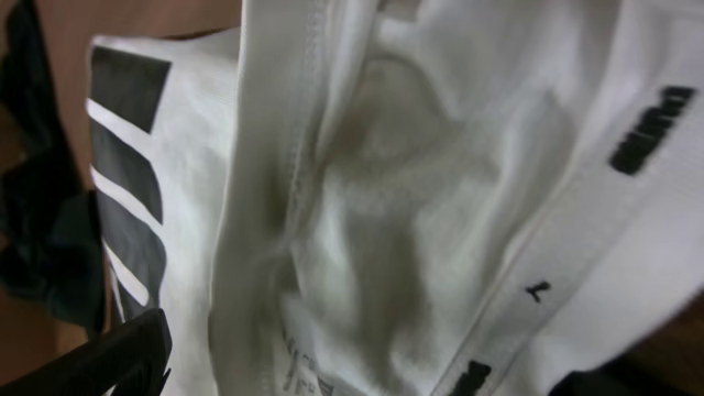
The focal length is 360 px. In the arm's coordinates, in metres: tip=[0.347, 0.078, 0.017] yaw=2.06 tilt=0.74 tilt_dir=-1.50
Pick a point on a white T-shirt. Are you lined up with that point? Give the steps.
White T-shirt: pixel (424, 158)
Spot straight below the gripper: (390, 302)
Gap right in the image ~ 0.006 m
Gap up in the image ~ 0.044 m
Image right, in the arm's axes = (cos(yaw), sin(yaw)) = (cos(2.06), sin(2.06)) = (-0.470, 0.883)
Image up, in the arm's axes = (-sin(yaw), cos(yaw)) = (-0.883, -0.470)
Move = gap right * image right + gap up * image up = 0.006 * (-0.470, 0.883) + 0.044 * (-0.883, -0.470) = (-0.042, -0.015) m
Target = tip + move = (0.347, 0.078) + (-0.042, -0.015) = (0.305, 0.063) m
Length of the move = sqrt((-0.042)**2 + (-0.015)**2) = 0.045 m
Lined up (within 0.02 m)? 0.045 >= 0.02, so no
